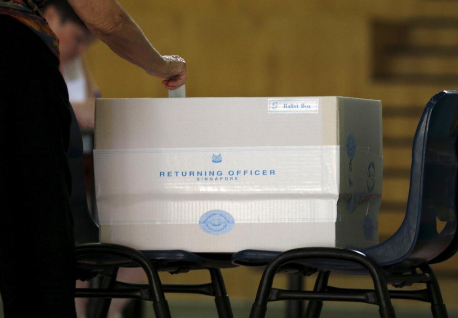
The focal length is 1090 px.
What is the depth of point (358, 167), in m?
2.590
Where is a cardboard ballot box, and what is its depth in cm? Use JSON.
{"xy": [237, 173], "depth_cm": 249.6}
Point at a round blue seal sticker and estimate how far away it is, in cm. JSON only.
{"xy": [216, 222], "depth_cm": 251.4}
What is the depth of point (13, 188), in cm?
220.7
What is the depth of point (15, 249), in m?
2.197
